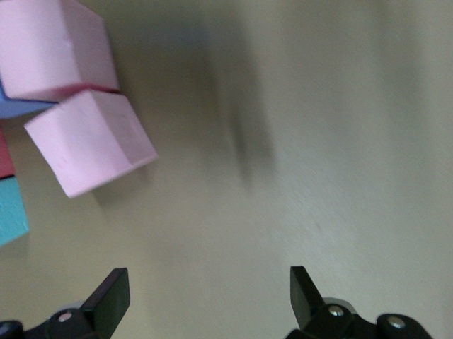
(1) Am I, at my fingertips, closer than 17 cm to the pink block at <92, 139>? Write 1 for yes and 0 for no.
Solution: 1
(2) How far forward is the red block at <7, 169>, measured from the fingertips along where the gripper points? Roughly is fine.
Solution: ~0.11 m
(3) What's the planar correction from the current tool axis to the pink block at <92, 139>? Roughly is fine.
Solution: left by 0.09 m, up by 0.08 m
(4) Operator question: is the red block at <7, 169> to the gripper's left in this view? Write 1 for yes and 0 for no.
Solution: 1
